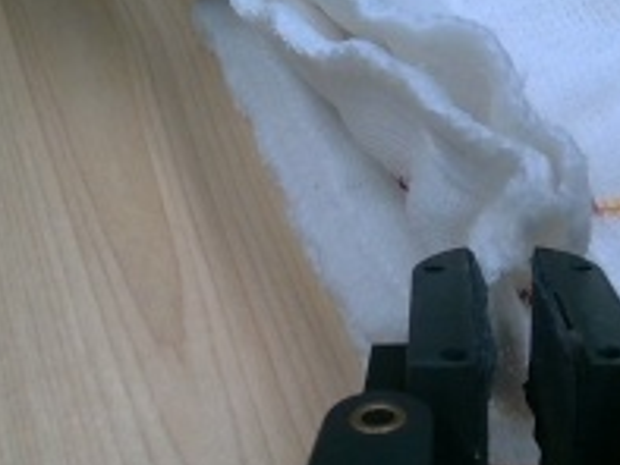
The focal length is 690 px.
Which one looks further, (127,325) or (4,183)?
(4,183)

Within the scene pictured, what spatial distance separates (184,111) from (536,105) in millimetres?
90

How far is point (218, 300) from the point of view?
15.2cm

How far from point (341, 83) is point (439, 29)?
19 millimetres

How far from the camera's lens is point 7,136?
7.27 inches

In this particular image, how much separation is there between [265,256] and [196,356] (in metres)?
0.026

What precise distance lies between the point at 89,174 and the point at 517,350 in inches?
4.64

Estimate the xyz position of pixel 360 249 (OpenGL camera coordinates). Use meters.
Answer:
(0.008, -0.003, -0.105)

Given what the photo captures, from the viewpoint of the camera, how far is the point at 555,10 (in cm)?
14.7

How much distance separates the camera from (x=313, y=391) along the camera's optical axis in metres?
0.138

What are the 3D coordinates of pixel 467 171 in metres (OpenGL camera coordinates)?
(0.024, 0.009, -0.102)

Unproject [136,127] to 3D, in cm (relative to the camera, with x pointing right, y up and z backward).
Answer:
(-4.1, 2.6, -18.2)

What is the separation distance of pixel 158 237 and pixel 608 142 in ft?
0.331

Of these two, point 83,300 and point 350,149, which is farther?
point 83,300

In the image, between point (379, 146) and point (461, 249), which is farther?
point (379, 146)

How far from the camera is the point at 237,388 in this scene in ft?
0.462

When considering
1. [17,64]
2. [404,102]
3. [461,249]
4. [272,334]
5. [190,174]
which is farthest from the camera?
[17,64]

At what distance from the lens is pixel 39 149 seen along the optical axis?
181 millimetres

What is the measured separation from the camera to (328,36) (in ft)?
0.431

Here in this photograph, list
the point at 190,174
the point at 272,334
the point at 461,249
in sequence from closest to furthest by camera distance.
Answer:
the point at 461,249 < the point at 272,334 < the point at 190,174

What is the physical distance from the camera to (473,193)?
100 mm

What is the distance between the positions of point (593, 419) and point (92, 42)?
0.573ft

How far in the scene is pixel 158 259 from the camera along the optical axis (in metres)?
0.160
